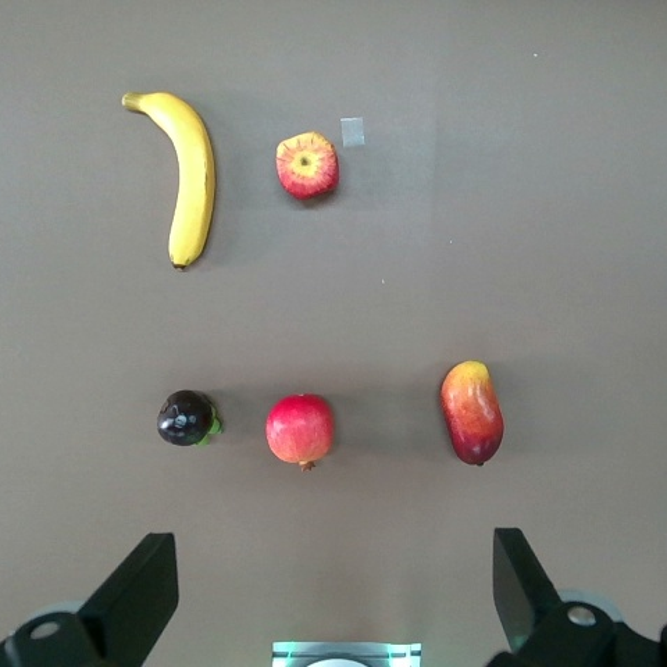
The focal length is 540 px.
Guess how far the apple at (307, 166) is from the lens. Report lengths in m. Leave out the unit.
0.546
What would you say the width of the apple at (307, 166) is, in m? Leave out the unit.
0.064
